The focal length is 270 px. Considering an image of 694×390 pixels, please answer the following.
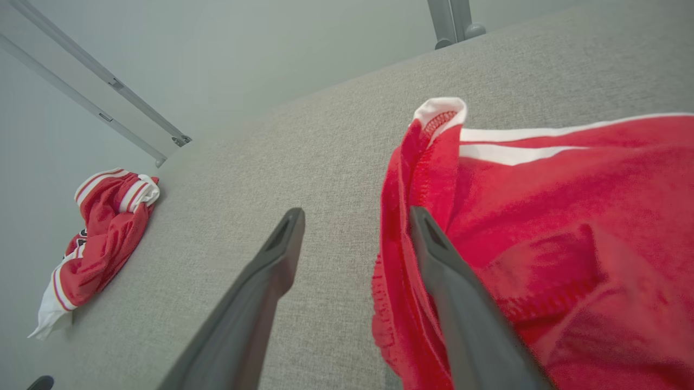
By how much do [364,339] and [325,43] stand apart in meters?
0.61

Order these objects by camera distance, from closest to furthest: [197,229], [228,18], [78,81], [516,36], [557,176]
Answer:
[557,176], [516,36], [197,229], [228,18], [78,81]

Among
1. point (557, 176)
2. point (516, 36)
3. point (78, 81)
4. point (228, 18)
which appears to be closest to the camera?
point (557, 176)

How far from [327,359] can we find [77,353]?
1.140 ft

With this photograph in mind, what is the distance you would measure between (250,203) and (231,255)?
5.7cm

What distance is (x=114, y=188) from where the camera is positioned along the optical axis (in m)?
0.37

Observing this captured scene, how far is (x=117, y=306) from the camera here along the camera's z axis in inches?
11.97

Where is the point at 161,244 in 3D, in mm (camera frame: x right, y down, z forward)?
(-231, 63, 330)

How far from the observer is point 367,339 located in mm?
156

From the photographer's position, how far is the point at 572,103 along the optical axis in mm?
177

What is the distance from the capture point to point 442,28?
53.0 cm

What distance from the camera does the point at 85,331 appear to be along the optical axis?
31.3 centimetres

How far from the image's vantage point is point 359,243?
0.20 m

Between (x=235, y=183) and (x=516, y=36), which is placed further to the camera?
(x=235, y=183)

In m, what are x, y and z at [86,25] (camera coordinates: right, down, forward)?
(-0.673, -0.437, 0.652)

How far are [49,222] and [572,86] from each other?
40.90 inches

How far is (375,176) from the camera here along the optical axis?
22.3 cm

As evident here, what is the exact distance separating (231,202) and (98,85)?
2.721 ft

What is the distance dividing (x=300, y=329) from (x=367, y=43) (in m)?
0.58

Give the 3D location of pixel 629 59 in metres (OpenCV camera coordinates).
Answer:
(0.200, -0.095, 0.177)

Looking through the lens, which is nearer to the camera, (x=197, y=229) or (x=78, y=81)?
(x=197, y=229)

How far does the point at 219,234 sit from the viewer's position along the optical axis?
0.28m

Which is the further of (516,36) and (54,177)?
(54,177)
